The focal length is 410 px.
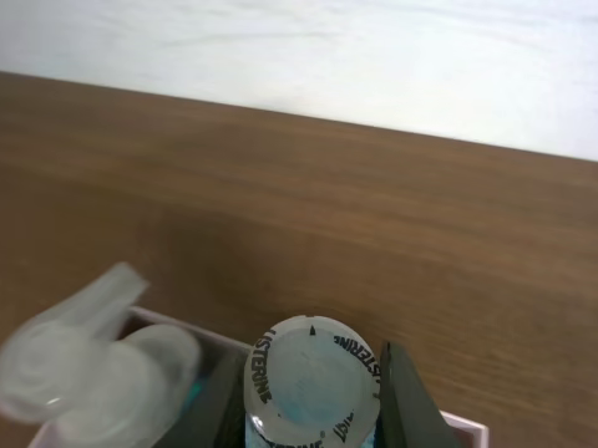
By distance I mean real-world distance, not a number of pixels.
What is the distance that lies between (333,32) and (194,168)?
7.37 inches

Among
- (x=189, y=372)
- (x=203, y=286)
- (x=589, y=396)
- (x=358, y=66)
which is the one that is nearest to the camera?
(x=189, y=372)

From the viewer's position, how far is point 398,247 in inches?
13.41

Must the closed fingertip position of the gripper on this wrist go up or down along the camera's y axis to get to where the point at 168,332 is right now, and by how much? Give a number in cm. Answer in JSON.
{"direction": "down", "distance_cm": 2.0}

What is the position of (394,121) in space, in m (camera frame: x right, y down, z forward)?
(0.098, -0.106, 0.418)

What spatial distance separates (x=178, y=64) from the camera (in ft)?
1.478

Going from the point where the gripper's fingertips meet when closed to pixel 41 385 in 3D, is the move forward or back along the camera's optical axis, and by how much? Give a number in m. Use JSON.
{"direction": "forward", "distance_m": 0.032}

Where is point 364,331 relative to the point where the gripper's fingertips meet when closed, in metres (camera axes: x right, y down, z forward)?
(0.050, 0.045, 0.204)

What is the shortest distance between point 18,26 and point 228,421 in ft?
1.979

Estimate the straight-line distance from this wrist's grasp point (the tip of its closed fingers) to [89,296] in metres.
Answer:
0.086

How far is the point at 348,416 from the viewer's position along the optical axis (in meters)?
0.074

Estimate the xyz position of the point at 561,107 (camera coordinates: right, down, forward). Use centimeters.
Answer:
(22.6, -10.0, 35.0)

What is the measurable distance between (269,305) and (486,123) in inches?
10.46

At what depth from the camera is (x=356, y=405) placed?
6.7 cm

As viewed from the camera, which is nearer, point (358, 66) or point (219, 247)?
point (219, 247)

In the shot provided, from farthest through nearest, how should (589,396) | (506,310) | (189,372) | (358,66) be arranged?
(358,66), (506,310), (589,396), (189,372)

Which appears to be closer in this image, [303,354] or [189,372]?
[303,354]

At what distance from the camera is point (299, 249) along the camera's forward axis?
13.62 inches

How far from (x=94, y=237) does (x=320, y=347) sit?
348 millimetres

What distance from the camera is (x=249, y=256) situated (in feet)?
1.133

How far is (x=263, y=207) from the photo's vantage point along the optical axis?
37.7cm

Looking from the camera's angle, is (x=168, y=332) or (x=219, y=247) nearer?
(x=168, y=332)

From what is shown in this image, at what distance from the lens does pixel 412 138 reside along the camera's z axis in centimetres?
41.6

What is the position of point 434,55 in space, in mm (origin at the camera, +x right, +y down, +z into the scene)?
(117, -146, 350)

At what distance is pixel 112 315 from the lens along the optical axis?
0.141 metres

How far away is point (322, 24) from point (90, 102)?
0.320 metres

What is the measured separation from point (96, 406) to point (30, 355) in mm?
35
